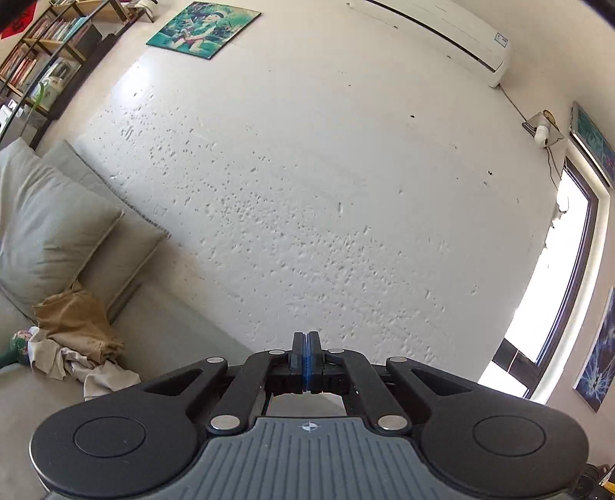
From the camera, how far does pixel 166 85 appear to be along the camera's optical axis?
963 millimetres

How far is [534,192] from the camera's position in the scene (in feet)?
3.180

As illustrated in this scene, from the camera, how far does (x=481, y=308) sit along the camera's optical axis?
95.2cm

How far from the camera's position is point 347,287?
949 millimetres

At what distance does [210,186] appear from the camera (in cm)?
95.5

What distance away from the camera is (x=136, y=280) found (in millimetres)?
846

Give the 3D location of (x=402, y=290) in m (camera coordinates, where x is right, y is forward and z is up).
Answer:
(0.314, 0.951, -0.070)

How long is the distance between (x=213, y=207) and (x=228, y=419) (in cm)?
98.4

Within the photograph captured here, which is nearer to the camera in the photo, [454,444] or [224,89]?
[454,444]

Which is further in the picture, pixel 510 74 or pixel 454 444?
pixel 510 74

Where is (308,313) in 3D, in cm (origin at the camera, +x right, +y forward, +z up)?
(-0.8, 94.6, -14.5)

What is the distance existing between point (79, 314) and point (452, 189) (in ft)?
4.361

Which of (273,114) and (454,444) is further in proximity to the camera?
(273,114)

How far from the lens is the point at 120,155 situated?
955 mm

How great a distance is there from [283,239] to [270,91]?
611 mm

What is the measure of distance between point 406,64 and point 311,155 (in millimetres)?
661

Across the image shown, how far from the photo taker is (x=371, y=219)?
37.64 inches

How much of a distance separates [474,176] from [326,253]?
2.258 ft

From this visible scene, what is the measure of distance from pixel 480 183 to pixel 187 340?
48.06 inches

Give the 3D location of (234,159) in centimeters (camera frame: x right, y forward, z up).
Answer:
(-28.0, 95.7, 40.2)

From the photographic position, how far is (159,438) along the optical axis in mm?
50
